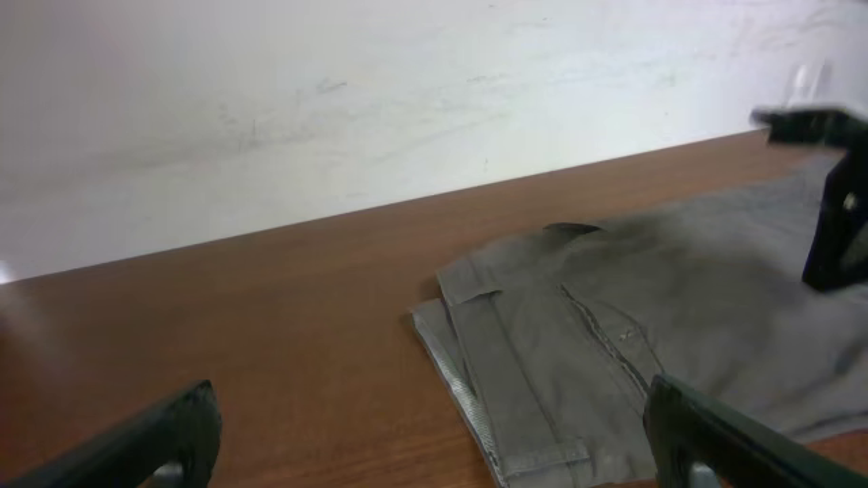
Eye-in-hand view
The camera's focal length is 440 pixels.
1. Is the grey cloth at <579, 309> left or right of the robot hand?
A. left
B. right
B
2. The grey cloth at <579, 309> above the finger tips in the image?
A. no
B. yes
B
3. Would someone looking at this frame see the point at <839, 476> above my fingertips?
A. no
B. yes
A
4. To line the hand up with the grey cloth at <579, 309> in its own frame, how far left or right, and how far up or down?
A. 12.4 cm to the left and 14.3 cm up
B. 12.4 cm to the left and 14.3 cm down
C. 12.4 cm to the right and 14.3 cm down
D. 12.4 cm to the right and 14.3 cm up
C
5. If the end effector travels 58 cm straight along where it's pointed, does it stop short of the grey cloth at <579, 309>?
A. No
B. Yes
A
